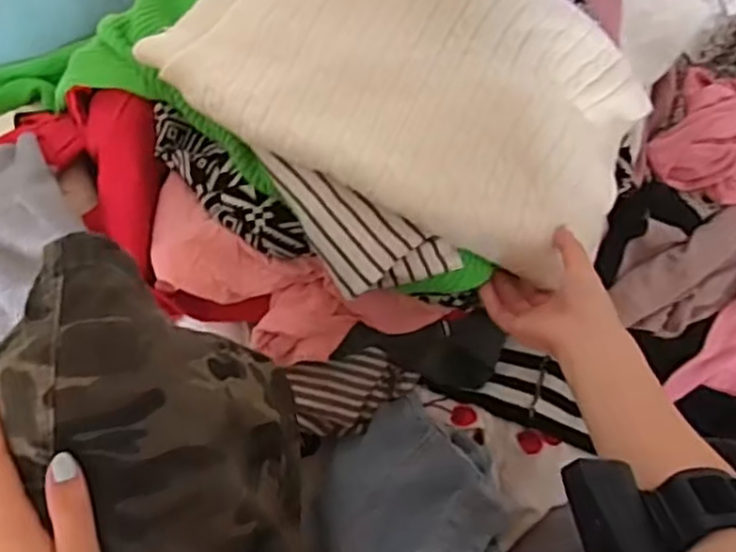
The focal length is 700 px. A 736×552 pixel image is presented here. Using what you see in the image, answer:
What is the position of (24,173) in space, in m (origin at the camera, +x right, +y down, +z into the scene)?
(-0.344, -0.103, 0.663)

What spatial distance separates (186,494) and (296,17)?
377 mm

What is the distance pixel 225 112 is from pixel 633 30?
0.470 metres

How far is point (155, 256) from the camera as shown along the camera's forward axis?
641 mm

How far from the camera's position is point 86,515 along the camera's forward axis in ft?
1.129

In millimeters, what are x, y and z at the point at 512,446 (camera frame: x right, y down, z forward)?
(138, 167, 726)

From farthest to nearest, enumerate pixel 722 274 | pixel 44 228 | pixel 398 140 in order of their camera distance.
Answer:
pixel 722 274 → pixel 44 228 → pixel 398 140

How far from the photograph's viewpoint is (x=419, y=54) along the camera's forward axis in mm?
574

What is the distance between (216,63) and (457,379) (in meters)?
0.396

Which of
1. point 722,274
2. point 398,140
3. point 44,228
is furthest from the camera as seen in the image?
point 722,274

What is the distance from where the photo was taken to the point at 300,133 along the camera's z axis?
21.12 inches

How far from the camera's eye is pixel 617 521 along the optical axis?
384mm

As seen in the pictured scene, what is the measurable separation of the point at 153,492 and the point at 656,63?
0.678 meters

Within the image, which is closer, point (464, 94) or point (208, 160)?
point (464, 94)

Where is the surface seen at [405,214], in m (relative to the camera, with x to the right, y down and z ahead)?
(0.026, -0.049, 0.556)

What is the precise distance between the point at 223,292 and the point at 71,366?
0.287 m

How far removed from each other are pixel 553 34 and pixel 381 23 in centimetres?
16.6

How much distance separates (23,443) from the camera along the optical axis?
351mm

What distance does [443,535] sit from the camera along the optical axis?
669mm

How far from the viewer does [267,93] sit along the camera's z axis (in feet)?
1.791

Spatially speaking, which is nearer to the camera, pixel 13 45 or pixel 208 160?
pixel 208 160

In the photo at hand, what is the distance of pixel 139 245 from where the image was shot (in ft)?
2.092

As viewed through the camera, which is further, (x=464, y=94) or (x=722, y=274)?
(x=722, y=274)
